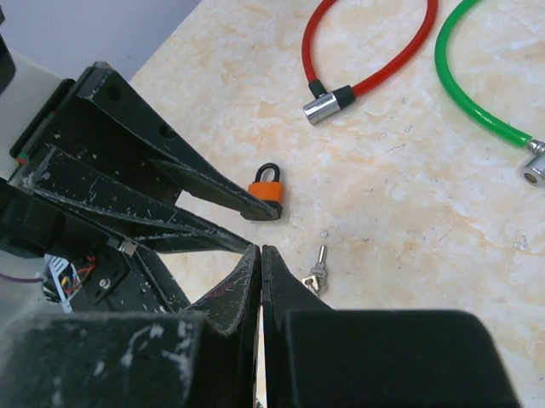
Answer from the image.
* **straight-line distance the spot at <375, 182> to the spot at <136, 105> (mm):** 255
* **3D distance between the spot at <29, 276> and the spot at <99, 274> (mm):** 177
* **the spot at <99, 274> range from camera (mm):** 458
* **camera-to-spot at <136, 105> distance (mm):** 175
